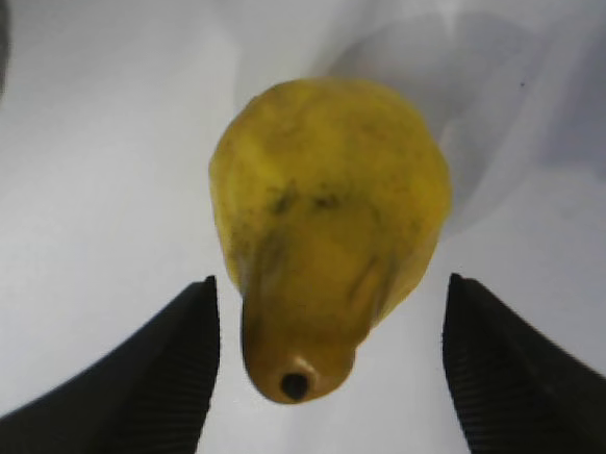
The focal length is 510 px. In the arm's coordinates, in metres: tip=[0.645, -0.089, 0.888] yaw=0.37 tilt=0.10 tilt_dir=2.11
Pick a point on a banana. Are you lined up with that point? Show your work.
Banana: at (329, 171)
Where the gripper would land: (330, 314)
Gap right in the picture ≈ 0.000 m
Gap up in the picture ≈ 0.033 m
Picture right, in the arm's axes = (cos(yaw), sin(yaw)) = (cos(0.37), sin(0.37)) = (0.932, 0.362)
Picture up, in the arm's axes = (-sin(yaw), cos(yaw)) = (-0.362, 0.932)
Move = gap right × picture right + gap up × picture up = 0.000 × (0.932, 0.362) + 0.033 × (-0.362, 0.932) = (-0.012, 0.031) m
Goal = tip + move = (0.645, -0.089) + (-0.012, 0.031) = (0.633, -0.058) m
Length of the move = √((-0.012)² + 0.031²) = 0.033 m
Lined up (within 0.02 m)? 0.033 ≥ 0.02, so no
